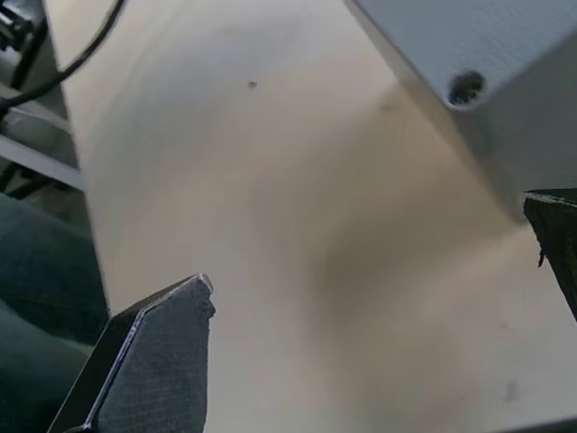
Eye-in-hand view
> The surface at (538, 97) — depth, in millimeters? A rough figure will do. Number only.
96
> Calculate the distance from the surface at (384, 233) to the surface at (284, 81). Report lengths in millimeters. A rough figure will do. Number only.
100
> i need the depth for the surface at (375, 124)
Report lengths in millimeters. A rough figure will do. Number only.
185
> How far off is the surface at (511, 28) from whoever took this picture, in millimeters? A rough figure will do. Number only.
91
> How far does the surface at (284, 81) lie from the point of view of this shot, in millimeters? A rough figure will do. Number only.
226
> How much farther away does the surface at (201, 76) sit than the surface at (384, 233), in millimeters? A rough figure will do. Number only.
104
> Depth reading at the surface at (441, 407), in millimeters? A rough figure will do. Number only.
130
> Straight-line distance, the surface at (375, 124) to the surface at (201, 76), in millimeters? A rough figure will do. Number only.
121
